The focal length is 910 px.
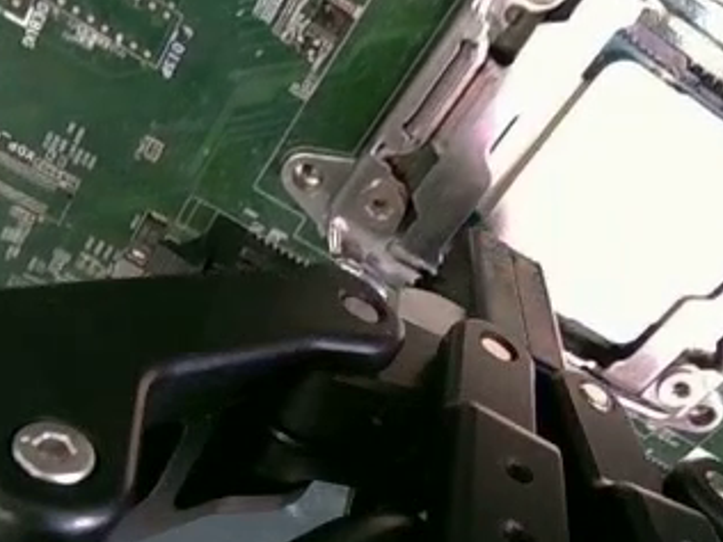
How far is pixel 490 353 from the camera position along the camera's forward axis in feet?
0.38

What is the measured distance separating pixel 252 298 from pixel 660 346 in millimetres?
93

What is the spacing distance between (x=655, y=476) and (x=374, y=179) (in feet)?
0.23

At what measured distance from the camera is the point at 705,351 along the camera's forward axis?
0.556 ft

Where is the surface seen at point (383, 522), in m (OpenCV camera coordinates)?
(0.002, 0.024, 0.086)

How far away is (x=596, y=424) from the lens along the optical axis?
11.4cm

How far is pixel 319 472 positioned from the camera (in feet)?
0.36

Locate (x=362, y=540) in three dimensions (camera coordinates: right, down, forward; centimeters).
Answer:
(0.0, 2.5, 8.2)

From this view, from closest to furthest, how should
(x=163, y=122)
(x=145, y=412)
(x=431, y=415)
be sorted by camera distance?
(x=145, y=412) → (x=431, y=415) → (x=163, y=122)

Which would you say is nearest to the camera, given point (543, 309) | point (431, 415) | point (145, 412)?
point (145, 412)

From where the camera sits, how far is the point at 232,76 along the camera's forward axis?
0.16m

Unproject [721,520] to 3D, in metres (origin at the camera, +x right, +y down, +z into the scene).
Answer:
(0.044, 0.030, 0.106)

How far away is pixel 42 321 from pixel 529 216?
0.299 feet

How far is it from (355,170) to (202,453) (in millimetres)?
68

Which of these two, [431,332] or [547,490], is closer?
[547,490]

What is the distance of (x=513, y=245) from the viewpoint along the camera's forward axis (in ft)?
0.52

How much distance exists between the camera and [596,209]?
0.15 metres

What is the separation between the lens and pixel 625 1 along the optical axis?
0.450 ft

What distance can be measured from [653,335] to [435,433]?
0.08 metres

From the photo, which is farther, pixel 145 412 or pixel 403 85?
pixel 403 85

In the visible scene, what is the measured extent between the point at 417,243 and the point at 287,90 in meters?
0.03

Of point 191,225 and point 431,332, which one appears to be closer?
point 431,332

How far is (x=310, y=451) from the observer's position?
0.356 feet
